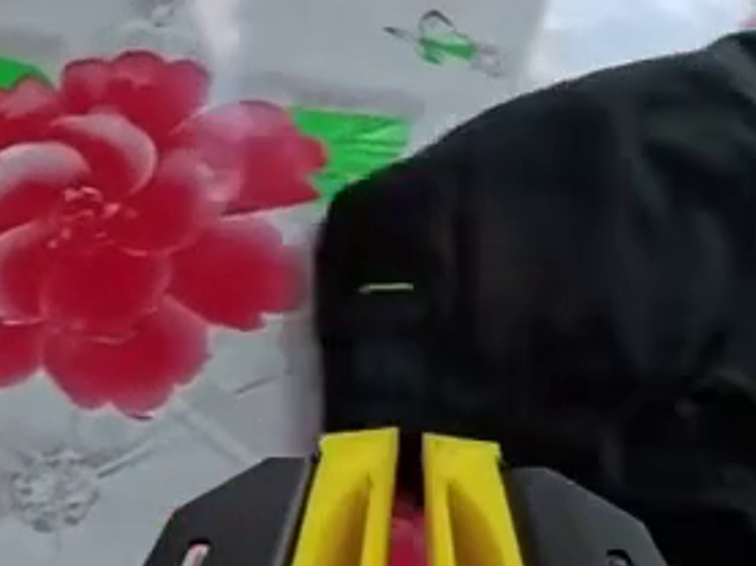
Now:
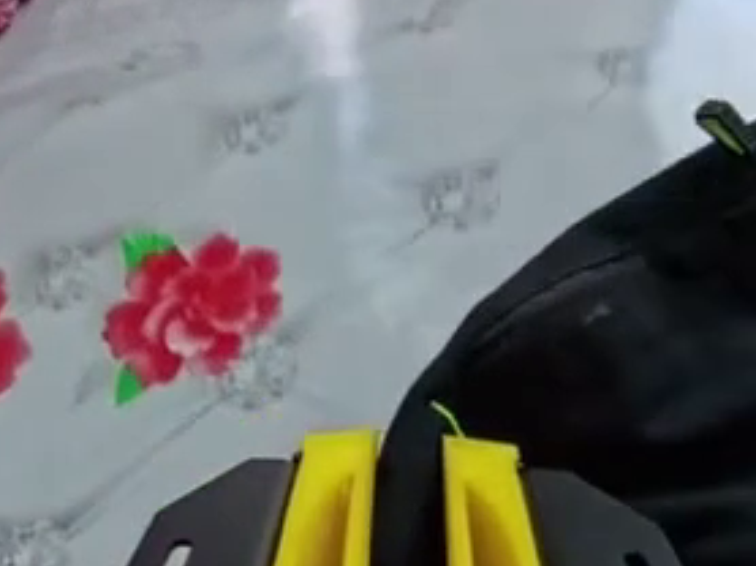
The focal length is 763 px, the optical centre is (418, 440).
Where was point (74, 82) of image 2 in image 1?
out of view
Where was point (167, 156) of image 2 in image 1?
out of view
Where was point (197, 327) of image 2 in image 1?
out of view
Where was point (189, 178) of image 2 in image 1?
out of view
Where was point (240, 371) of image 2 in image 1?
out of view
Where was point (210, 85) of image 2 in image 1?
out of view
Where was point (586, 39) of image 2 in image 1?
out of view
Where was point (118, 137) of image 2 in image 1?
out of view
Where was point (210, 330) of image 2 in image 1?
out of view
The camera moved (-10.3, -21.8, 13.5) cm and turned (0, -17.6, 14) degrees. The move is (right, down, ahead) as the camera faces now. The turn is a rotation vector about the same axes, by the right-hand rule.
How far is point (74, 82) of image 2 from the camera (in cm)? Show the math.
Same point in image 1: out of view, so can't triangulate
Depth ≈ 39.2 cm
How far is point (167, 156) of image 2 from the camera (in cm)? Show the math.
Same point in image 1: out of view, so can't triangulate
Depth ≈ 34.9 cm
